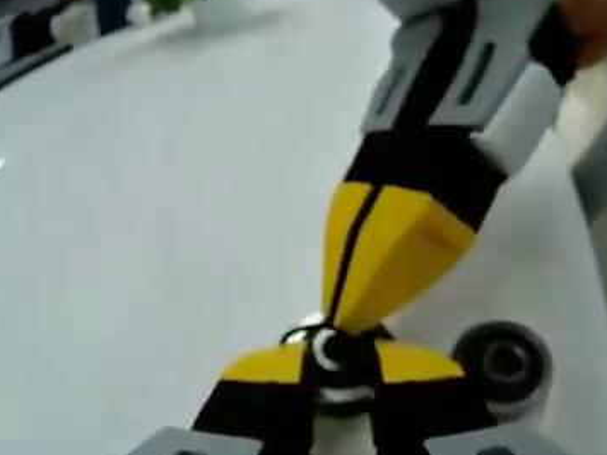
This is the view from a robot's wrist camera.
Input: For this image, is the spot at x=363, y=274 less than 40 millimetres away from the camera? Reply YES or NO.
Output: NO
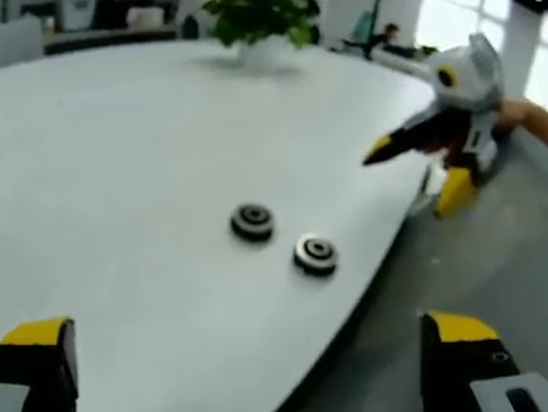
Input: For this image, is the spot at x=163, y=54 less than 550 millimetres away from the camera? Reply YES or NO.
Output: NO
